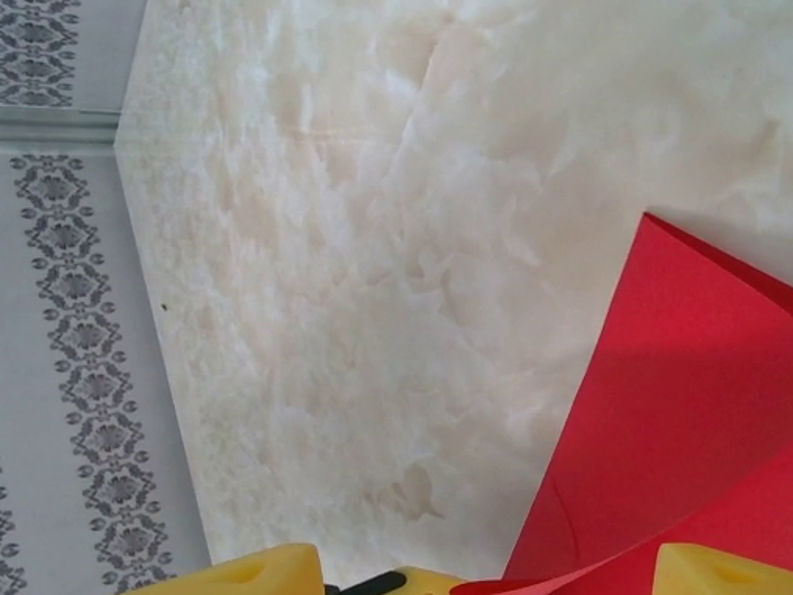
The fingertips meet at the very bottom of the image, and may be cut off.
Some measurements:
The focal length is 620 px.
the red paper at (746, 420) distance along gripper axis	6 cm
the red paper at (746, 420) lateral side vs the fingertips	right
